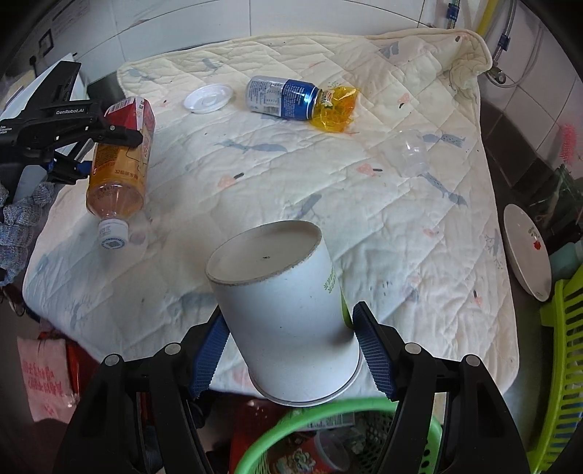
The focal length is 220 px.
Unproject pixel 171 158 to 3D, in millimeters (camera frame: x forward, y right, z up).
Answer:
(273, -174, 130)

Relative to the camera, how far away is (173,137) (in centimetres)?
29.6

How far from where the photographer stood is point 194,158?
10.75 inches

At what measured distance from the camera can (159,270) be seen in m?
0.201

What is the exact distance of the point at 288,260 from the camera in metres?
0.088

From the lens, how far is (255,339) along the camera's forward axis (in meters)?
0.093

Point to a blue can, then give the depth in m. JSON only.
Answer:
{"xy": [281, 97], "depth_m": 0.279}

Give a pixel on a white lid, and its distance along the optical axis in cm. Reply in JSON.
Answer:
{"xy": [207, 97], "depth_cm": 34.5}

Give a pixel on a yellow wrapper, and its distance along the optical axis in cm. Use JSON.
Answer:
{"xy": [335, 108], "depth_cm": 29.2}

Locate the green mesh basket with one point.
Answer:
(277,434)

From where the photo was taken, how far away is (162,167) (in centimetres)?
26.5

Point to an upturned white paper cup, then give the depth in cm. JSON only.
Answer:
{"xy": [281, 310], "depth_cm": 8.6}

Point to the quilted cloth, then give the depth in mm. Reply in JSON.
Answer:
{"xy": [419, 255], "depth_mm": 220}

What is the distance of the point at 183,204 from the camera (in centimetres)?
23.7

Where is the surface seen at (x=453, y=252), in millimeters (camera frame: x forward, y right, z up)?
(224, 201, -5)

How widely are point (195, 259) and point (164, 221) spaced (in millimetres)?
67

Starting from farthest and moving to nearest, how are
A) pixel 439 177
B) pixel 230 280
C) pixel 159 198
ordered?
pixel 439 177, pixel 159 198, pixel 230 280

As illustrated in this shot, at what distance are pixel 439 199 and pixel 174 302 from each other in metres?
0.346

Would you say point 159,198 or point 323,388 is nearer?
point 323,388

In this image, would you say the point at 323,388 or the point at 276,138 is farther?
the point at 276,138

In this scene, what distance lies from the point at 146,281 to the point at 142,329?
50mm

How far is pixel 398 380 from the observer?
62mm

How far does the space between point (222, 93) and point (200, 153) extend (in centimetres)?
18.4
